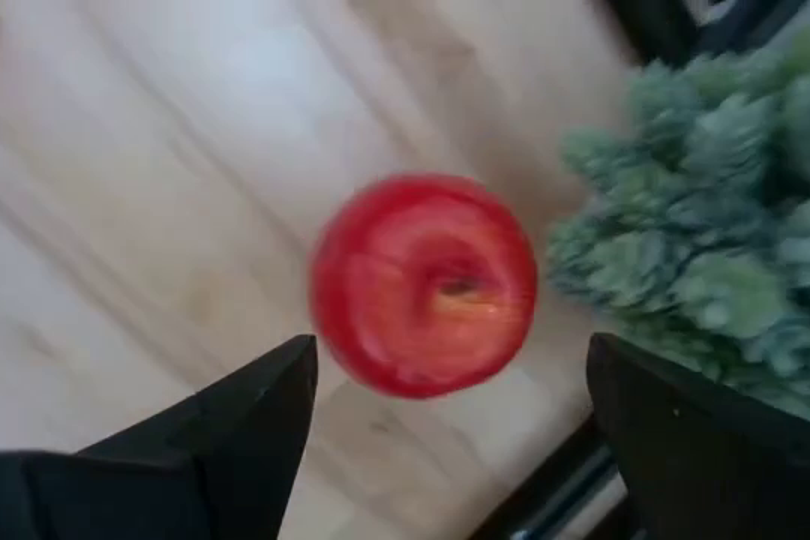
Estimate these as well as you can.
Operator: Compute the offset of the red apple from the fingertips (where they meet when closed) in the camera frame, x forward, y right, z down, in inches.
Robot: (1.7, -0.2, -0.6)
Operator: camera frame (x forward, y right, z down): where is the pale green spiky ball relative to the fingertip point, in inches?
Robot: (0.5, 2.8, -0.9)
